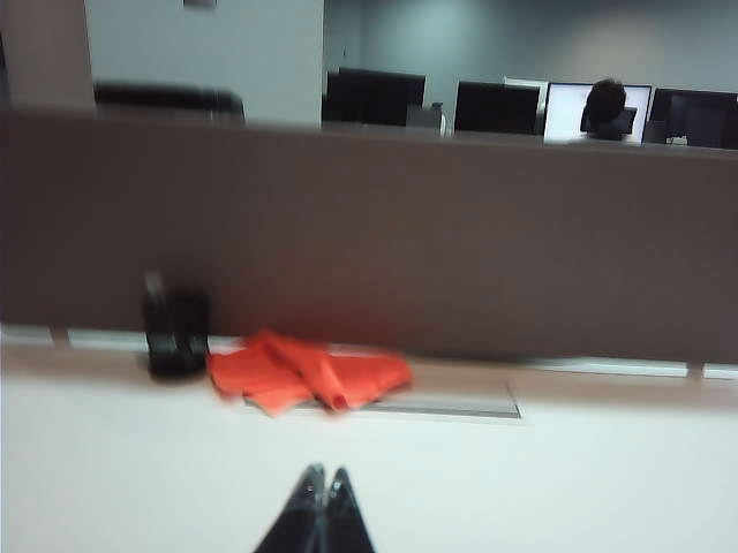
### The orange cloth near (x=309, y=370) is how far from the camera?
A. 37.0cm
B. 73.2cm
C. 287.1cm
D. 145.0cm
B.

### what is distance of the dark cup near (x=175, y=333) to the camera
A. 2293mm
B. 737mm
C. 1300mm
B.

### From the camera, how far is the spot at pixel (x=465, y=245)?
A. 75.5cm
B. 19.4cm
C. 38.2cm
A.

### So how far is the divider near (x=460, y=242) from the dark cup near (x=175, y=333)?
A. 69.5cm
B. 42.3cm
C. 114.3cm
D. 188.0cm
B.

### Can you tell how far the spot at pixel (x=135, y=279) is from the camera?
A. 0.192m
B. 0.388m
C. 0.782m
C.

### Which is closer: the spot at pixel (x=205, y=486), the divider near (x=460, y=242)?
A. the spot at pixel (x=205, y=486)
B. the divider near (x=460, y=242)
A.

